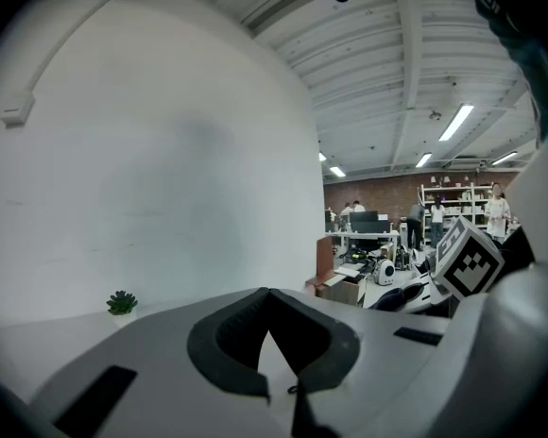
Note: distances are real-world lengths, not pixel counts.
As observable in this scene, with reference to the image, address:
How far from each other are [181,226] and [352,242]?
3586 mm

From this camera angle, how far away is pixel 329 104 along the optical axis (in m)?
1.698

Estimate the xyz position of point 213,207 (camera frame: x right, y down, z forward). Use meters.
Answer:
(-0.228, -0.045, 0.504)

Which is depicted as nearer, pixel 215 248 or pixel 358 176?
pixel 215 248

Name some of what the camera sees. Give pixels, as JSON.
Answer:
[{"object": "plant", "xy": [120, 304]}]

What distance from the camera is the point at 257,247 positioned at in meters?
0.684

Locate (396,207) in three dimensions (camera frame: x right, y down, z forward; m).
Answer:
(4.038, -0.382, 3.910)

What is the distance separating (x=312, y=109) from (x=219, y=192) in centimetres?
167.4

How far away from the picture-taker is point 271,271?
76.4cm

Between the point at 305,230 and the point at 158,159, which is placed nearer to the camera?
the point at 158,159

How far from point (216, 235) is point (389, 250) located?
307.9 centimetres

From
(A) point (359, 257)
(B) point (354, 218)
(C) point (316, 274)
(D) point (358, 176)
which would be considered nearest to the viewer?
(C) point (316, 274)

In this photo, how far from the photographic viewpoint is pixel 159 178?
35.2cm

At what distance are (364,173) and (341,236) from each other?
9.200ft

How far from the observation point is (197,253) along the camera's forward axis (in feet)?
1.477

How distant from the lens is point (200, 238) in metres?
0.462

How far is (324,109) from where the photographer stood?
5.921 feet

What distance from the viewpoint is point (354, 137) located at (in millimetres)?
2650
